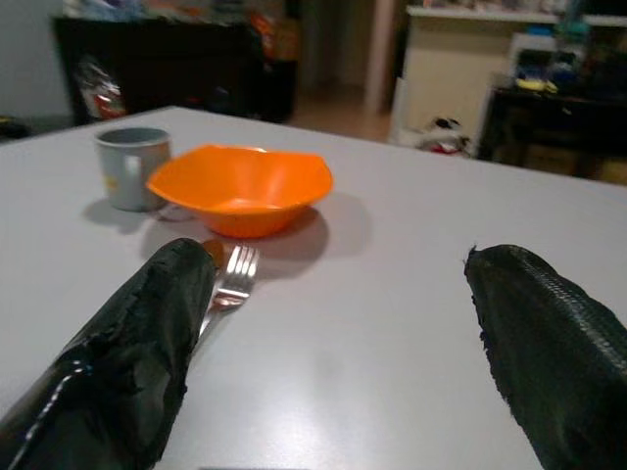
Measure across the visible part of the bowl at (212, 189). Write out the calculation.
Actual size: about 16.4 cm
Edges: (148, 185), (320, 198)
Size in pixels = sqrt((320 - 148)^2 + (198 - 185)^2) = 172 px
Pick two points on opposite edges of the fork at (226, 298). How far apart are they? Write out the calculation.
Actual size: about 2.3 cm
Edges: (216, 294), (241, 304)
Size in pixels = sqrt((241 - 216)^2 + (304 - 294)^2) = 27 px
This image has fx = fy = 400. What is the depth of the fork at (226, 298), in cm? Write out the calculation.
Depth = focal length * actual size / size in pixels = 400 * 2.3 / 27 = 34.1 cm
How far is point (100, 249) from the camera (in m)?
0.381
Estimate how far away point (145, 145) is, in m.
0.417
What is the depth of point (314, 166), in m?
0.470
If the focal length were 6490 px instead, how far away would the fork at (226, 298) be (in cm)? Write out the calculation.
Depth = focal length * actual size / size in pixels = 6490 * 2.3 / 27 = 552.9 cm
